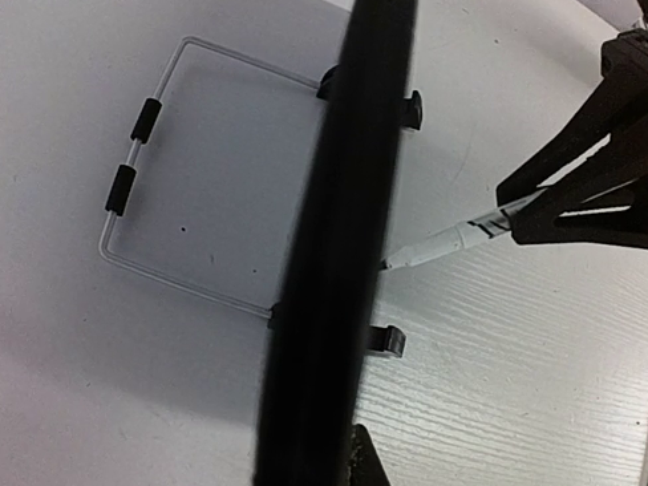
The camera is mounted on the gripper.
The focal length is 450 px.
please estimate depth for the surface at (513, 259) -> Approximately 0.298 m.
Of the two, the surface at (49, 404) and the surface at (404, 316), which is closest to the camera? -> The surface at (49, 404).
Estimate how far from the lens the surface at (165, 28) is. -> Approximately 0.285 m.
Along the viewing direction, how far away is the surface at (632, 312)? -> Approximately 0.315 m.
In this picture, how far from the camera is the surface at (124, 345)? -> Approximately 0.218 m.
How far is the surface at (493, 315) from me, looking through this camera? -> Approximately 0.280 m.
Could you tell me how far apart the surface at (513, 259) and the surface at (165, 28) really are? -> Approximately 0.297 m.
